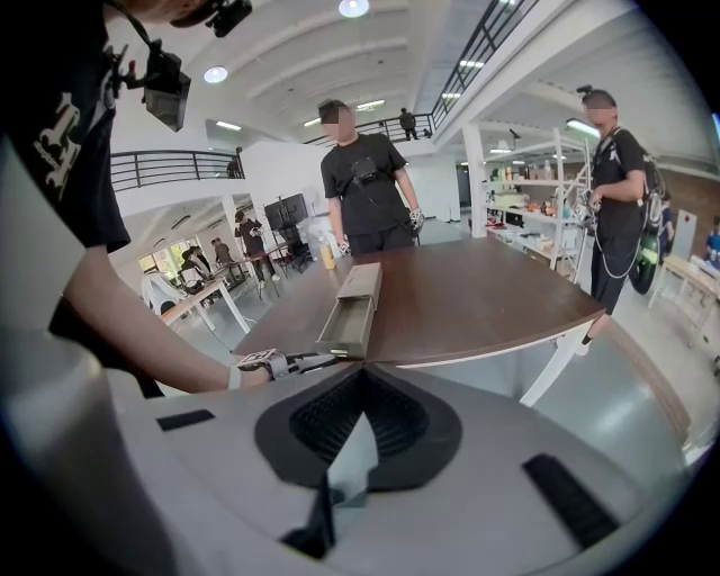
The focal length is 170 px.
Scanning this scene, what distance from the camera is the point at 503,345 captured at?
29.6 centimetres

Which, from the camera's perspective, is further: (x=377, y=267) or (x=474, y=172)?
(x=474, y=172)

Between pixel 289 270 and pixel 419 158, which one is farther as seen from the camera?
pixel 419 158

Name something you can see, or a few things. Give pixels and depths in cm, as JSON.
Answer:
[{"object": "box", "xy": [362, 280], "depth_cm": 57.3}, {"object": "drawer", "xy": [347, 325], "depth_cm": 47.6}]

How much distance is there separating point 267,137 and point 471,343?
26.351 feet

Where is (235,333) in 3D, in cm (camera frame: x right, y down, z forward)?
(-167.4, 67.4, 187.7)

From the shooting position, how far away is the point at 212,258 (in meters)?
5.588

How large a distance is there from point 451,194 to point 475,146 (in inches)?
125.99

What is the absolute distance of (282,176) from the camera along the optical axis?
3.744m

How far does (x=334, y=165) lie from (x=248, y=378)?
45.46 inches

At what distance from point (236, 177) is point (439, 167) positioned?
6403mm

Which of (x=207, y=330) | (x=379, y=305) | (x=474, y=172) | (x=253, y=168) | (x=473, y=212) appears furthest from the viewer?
(x=253, y=168)

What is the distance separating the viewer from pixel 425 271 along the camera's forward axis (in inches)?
26.31

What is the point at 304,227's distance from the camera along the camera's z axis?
296.5 centimetres

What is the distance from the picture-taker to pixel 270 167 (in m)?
3.671

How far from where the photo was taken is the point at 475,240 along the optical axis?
2.866ft

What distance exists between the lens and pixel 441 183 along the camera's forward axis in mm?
5013

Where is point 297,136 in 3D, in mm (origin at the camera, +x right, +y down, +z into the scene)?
(-2527, -5629, 5116)
